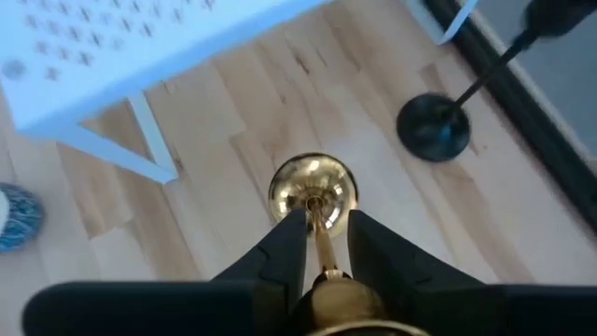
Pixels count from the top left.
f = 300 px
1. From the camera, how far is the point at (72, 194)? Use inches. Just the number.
11.2
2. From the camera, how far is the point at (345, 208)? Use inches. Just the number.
5.7
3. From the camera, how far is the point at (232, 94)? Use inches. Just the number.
12.0
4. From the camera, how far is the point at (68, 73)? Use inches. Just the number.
5.5
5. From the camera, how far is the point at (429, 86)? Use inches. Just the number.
11.9
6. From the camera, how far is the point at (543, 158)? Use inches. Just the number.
11.0
